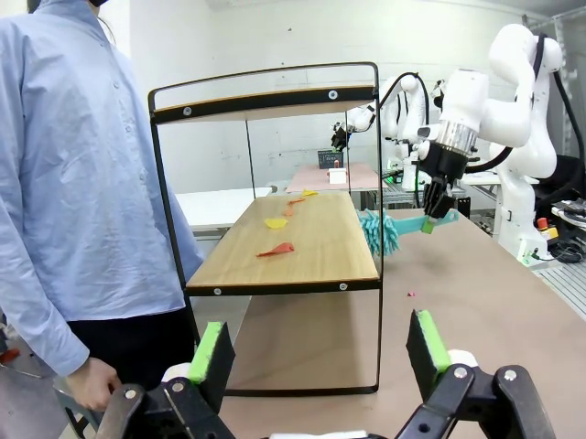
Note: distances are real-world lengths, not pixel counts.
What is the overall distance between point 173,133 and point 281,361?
2255 millimetres

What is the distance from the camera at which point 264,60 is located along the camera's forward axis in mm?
3281

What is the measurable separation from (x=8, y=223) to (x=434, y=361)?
1.443 ft

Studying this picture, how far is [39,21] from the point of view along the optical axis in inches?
12.60

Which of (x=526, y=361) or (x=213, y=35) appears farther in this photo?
(x=213, y=35)

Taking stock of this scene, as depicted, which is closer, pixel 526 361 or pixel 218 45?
pixel 526 361

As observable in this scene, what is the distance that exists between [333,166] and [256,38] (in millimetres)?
1834

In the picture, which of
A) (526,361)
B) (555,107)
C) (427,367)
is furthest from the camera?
(555,107)

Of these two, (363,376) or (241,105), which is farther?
(363,376)

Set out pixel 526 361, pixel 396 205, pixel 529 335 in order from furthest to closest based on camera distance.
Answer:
pixel 396 205, pixel 529 335, pixel 526 361

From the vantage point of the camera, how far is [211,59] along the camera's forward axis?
3.14m

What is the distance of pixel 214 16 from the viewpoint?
3130 millimetres

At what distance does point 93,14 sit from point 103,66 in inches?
4.27

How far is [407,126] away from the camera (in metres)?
1.86

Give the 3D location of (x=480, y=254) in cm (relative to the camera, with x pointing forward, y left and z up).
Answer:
(70.0, -44.4, -7.1)

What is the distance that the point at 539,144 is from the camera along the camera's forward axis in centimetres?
73.3

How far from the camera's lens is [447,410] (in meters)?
0.07

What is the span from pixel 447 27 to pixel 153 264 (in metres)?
4.00

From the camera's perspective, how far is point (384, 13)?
307.9 cm

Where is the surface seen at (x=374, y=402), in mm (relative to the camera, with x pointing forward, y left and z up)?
(347, -96, -212)

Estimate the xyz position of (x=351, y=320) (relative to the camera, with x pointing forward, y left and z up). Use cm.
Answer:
(52.1, -9.5, -15.7)

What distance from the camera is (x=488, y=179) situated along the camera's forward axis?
1925 millimetres

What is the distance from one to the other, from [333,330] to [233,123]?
10.876 ft
